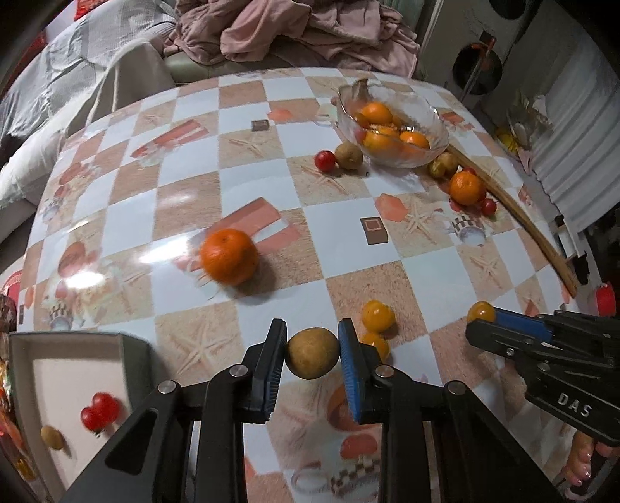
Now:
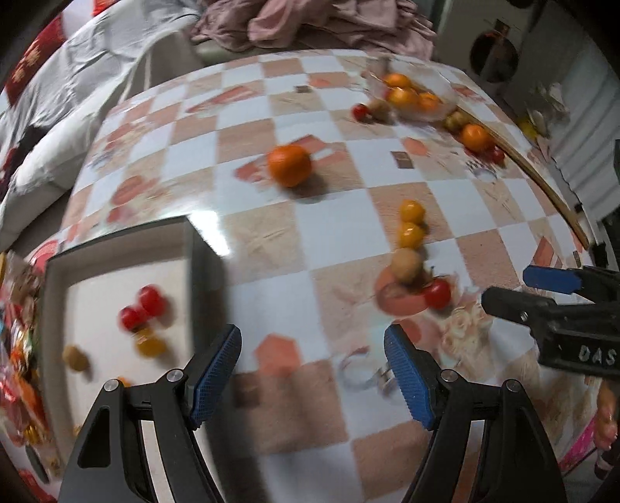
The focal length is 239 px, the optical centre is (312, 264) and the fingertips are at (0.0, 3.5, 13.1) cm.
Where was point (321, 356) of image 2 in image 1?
[273, 469]
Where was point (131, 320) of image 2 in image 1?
[91, 422]
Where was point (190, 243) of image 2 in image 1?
[123, 361]
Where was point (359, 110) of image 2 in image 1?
[324, 159]
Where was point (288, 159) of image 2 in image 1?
[223, 254]
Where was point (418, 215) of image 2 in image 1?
[385, 322]
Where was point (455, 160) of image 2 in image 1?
[439, 221]
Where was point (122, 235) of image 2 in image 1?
[67, 334]
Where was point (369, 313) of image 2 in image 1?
[322, 432]
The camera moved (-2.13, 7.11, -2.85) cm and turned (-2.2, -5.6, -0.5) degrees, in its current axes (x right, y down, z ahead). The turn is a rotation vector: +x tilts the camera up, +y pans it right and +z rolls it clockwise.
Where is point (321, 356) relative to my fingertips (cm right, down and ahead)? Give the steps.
Match in image 1: (273, 469)
Lens distortion: too large to triangulate
Depth ≈ 14.9 cm
Right of the camera ≈ 0.6 cm
Down from the camera ≈ 6.1 cm
Offset = (right, down, depth) − fingertips = (0.6, 6.1, 14.9) − (0.0, 3.5, 13.1) = (0.6, 2.6, 1.8) cm
If I closed now, would that point be between the fingertips? no
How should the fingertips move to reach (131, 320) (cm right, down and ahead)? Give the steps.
Match in image 1: (91, 422)
Lens distortion: too large to triangulate
Depth ≈ 13.4 cm
Right of the camera ≈ -13.1 cm
Down from the camera ≈ 4.1 cm
Offset = (right, down, depth) − fingertips = (-13.1, 4.1, 13.4) − (0.0, 3.5, 13.1) = (-13.1, 0.6, 0.3) cm
If I closed now, would that point be between the fingertips? no
